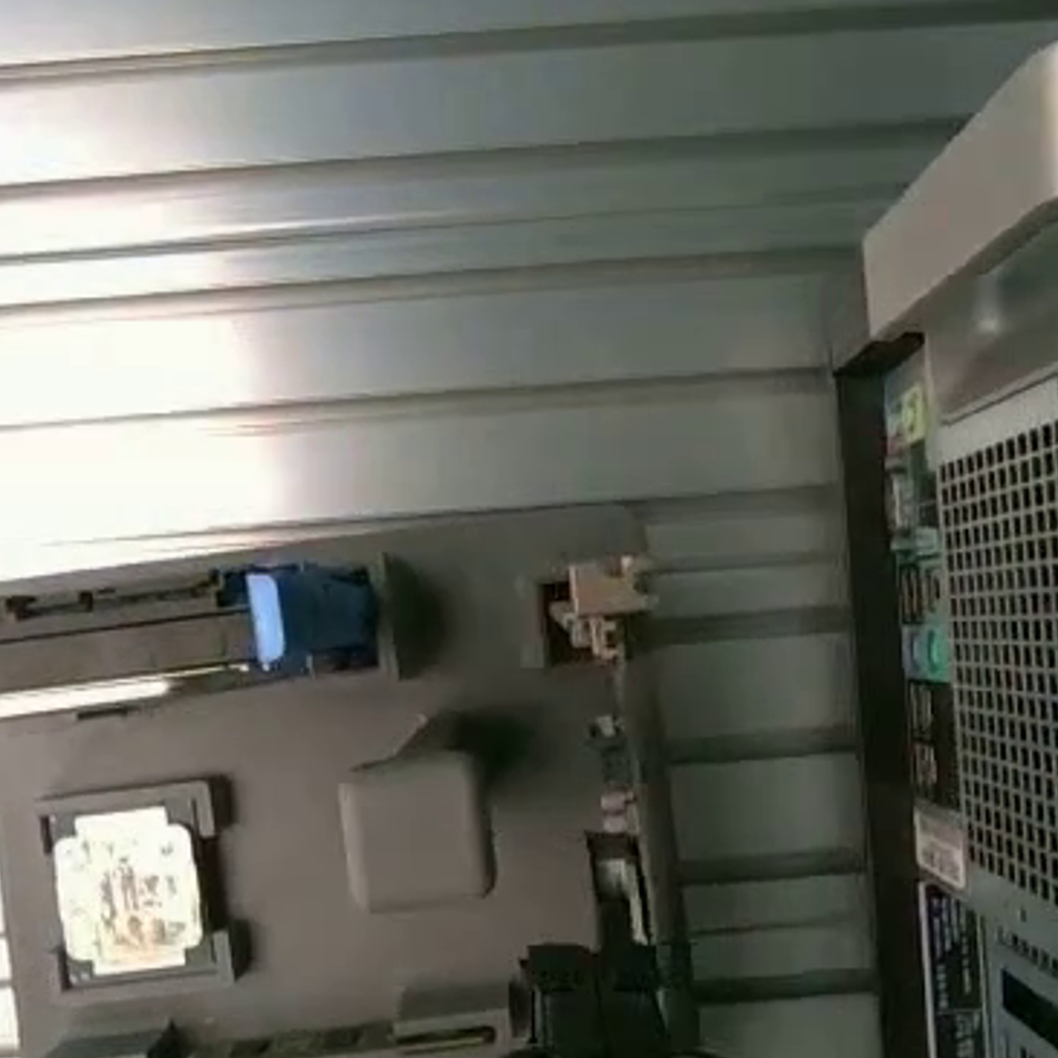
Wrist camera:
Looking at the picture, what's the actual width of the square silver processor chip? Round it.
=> Roughly 0.04 metres
